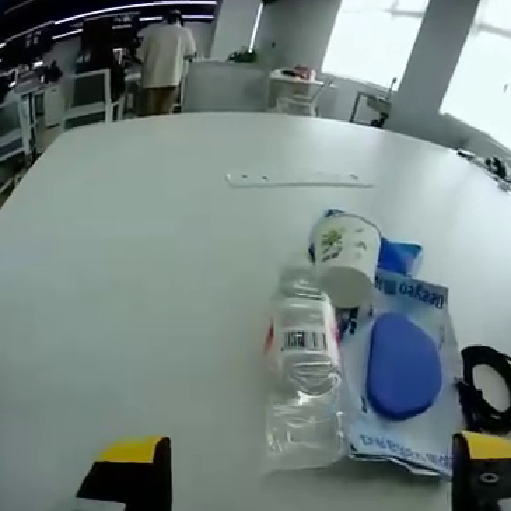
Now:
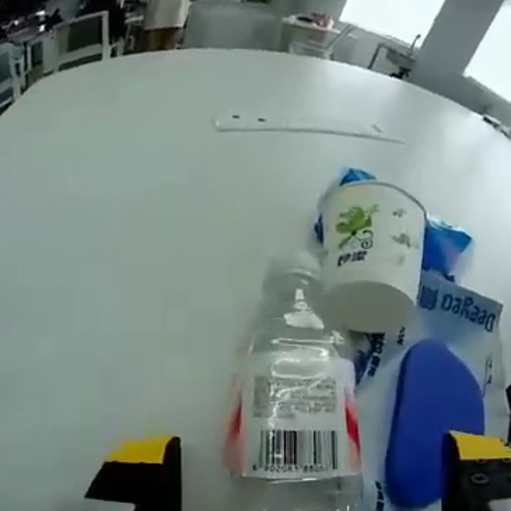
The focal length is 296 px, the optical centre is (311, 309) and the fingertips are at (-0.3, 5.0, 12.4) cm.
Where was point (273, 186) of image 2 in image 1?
[279, 226]
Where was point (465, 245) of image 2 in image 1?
[417, 253]
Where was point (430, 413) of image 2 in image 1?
[397, 358]
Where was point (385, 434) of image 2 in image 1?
[364, 369]
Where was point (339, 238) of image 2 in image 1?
[323, 249]
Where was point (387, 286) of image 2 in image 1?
[350, 268]
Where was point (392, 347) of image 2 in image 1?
[365, 317]
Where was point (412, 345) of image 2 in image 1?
[379, 315]
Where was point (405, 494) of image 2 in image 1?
[383, 405]
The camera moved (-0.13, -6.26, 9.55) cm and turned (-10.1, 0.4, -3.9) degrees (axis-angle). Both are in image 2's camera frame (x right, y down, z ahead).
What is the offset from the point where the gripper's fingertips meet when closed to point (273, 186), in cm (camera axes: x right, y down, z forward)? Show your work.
Match in image 1: (279, 226)
Lens distortion: too large to triangulate
Estimated depth: about 24.9 cm
Right of the camera: about -3.4 cm
Down from the camera: about -11.0 cm
From the fingertips = (right, down, depth) - fingertips = (-3.4, -11.0, 24.9) - (-0.3, 5.0, 12.4) = (-3.1, -16.0, 12.5) cm
Between the fingers? no
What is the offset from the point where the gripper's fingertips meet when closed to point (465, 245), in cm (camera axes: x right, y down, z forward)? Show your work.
Match in image 1: (417, 253)
Lens distortion: too large to triangulate
Estimated depth: about 23.7 cm
Right of the camera: about 13.9 cm
Down from the camera: about -5.7 cm
From the fingertips = (right, down, depth) - fingertips = (13.9, -5.7, 23.7) - (-0.3, 5.0, 12.4) = (14.2, -10.7, 11.3) cm
Between the fingers? no
